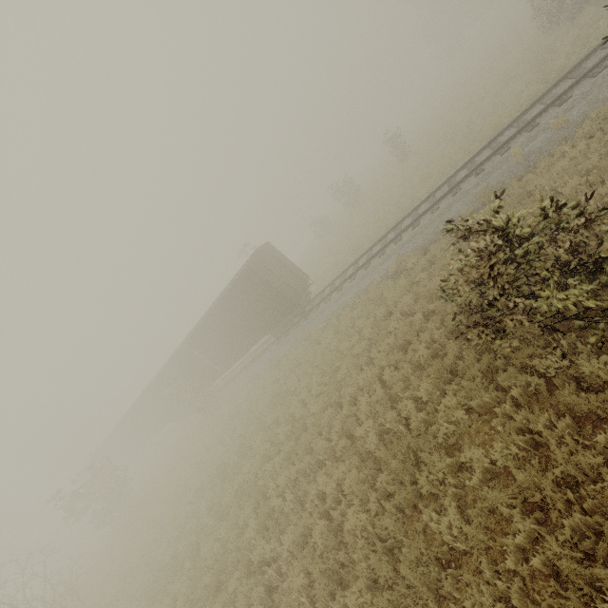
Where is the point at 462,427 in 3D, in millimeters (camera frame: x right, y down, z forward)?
(3136, 2439, 6027)

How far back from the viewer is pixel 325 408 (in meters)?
11.0

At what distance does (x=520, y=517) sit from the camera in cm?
442

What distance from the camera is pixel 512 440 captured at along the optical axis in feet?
16.4

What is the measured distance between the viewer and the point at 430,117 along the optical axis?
32312 millimetres

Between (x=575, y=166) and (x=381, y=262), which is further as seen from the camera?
(x=381, y=262)

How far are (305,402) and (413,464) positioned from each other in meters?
6.83

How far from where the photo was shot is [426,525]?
555 cm

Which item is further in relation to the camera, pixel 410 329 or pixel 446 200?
pixel 446 200

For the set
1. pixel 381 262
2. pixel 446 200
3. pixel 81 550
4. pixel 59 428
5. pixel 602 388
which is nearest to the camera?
pixel 602 388

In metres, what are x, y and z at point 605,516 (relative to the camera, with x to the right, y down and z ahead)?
(3.82, 2.69, 3.85)

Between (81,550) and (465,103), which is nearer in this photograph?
(465,103)

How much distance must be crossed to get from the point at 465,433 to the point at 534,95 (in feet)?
51.7

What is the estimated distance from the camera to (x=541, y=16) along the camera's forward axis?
17.5m

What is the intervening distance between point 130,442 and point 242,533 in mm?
31199

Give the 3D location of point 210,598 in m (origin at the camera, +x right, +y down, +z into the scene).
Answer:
(-2.64, 8.30, 8.58)

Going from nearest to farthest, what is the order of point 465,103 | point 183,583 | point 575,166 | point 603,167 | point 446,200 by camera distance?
point 603,167 → point 575,166 → point 183,583 → point 446,200 → point 465,103

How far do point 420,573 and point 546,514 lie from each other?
2.12 meters

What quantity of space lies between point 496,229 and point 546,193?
5576mm

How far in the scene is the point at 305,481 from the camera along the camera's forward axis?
8.83m

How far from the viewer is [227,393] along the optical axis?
2369cm

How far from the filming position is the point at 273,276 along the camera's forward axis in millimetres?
17875

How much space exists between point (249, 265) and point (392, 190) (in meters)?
14.3
